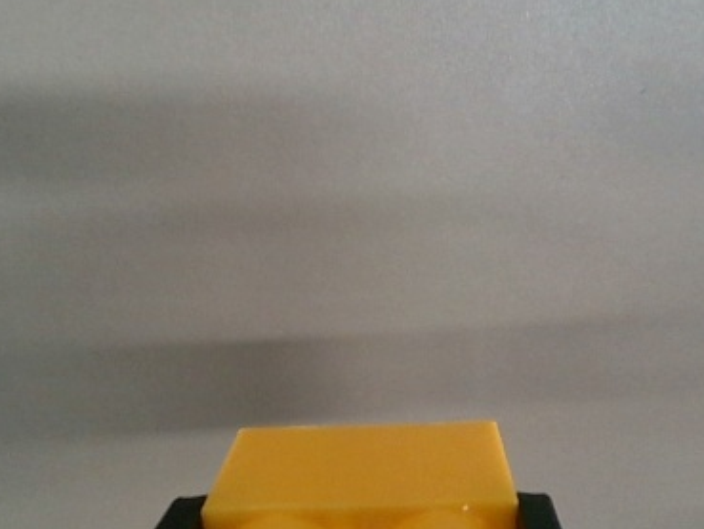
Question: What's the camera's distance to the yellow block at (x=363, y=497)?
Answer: Roughly 15.0 cm.

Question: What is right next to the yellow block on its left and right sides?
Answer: There is a black gripper tip on each side of the yellow block.

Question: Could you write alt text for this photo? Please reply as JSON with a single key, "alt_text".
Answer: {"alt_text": "A yellow block between two black gripper tips, in front of a plain grey surface with soft shadows"}

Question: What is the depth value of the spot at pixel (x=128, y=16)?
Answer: 24.3 cm from the camera.

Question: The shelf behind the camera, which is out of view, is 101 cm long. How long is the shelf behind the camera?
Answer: The shelf behind the camera is 101 cm long.

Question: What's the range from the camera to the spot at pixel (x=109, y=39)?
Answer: The depth is 24.5 cm.

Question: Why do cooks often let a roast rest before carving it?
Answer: Resting a roast helps it hold on to more of its juices when it is carved.

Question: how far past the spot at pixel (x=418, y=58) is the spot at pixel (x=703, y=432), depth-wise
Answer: My estimate is 4.9 cm.

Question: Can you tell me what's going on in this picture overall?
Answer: A yellow block sits at the bottom of the view with a black gripper tip on either side of it. The rest of the picture is a plain grey surface crossed by soft, blurry bands of shadow.

